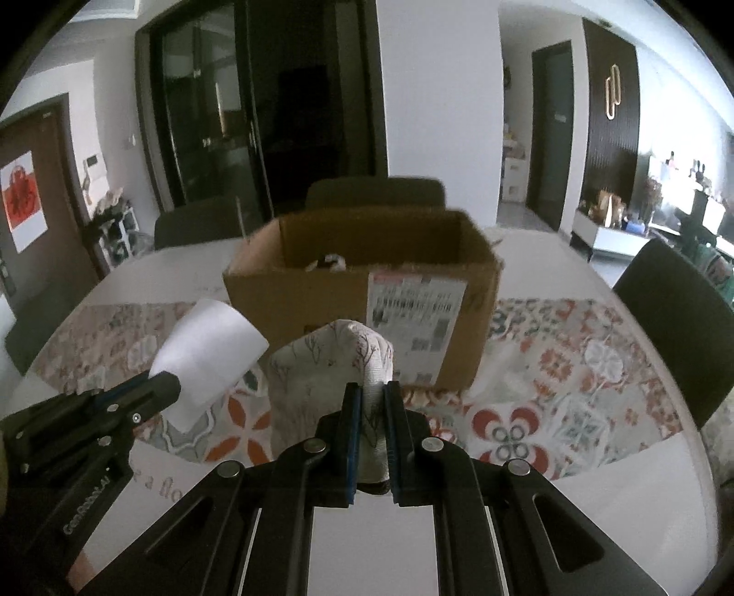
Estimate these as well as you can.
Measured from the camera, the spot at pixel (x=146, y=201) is 140.8 cm away.
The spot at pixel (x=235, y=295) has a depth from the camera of 22.8 cm.
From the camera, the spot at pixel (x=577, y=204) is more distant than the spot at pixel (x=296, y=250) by 155.2 cm.
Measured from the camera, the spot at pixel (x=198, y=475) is 22.0 cm away.
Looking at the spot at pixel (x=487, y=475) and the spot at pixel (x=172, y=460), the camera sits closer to the spot at pixel (x=487, y=475).
